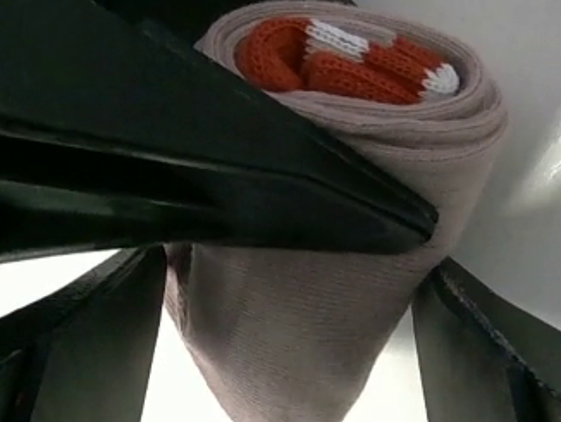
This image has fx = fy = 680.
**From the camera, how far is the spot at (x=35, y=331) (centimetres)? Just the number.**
9.5

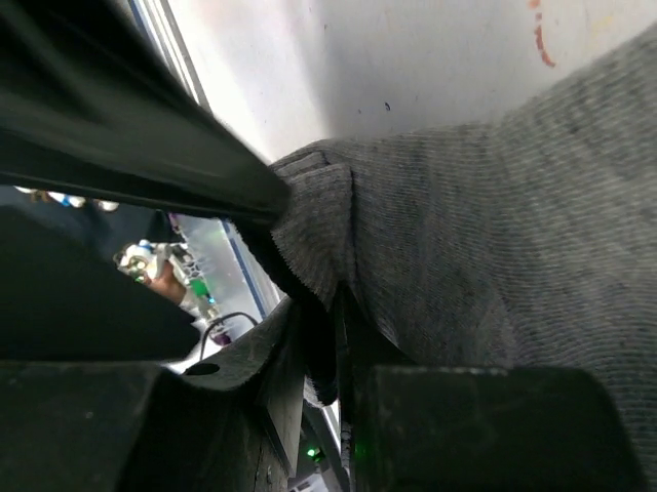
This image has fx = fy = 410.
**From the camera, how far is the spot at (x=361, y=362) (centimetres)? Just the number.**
8.0

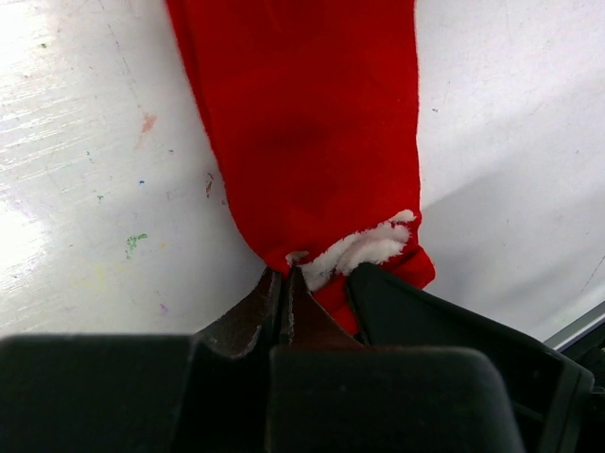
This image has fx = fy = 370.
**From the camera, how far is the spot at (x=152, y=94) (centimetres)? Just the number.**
10.8

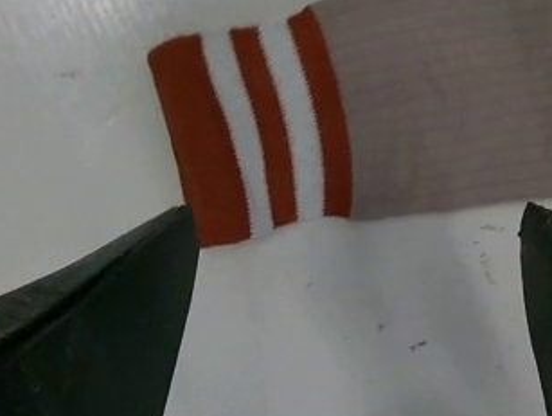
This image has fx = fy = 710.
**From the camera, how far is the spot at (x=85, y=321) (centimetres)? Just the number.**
10.3

